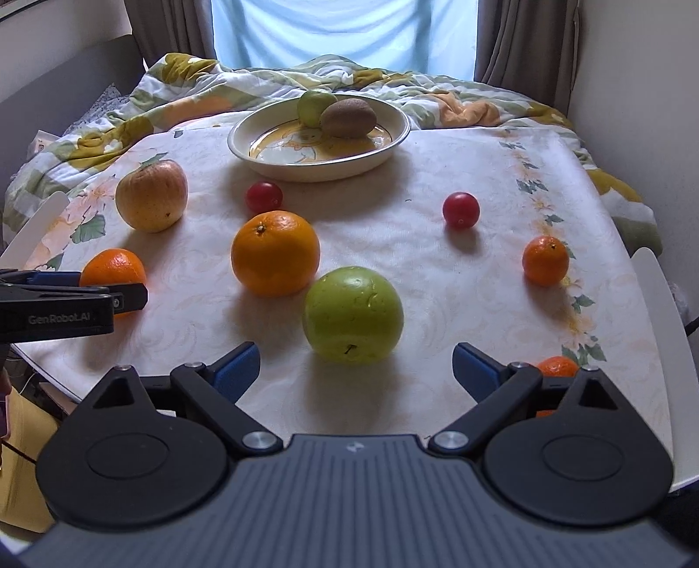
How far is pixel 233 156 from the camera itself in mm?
345

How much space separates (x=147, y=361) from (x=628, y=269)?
1.215 ft

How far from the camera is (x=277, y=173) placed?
271mm

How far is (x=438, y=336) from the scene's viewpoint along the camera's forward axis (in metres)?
0.189

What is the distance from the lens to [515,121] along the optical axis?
794 mm

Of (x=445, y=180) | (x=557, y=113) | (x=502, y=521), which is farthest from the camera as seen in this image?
(x=557, y=113)

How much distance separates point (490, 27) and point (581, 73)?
0.416 m

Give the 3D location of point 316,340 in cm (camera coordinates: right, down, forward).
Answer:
(-1.8, 3.5, 15.8)

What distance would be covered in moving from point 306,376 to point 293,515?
0.452 feet

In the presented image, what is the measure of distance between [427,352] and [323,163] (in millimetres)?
169

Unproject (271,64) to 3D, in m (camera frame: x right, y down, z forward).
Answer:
(-0.410, -1.025, 1.373)

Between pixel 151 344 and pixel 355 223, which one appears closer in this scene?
pixel 151 344

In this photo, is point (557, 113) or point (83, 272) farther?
point (557, 113)

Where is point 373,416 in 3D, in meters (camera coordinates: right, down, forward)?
(0.010, 0.077, 0.157)

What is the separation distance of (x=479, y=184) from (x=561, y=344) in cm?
17.7

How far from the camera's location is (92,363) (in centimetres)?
17.1

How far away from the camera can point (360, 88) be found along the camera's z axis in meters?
1.025

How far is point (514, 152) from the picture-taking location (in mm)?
342

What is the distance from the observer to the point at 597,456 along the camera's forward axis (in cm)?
4.1

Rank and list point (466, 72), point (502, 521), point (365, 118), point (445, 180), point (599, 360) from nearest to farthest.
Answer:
point (502, 521)
point (599, 360)
point (445, 180)
point (365, 118)
point (466, 72)

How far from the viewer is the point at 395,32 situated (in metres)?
1.193

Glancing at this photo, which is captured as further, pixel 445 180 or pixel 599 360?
pixel 445 180

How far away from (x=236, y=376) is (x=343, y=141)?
29.6 cm
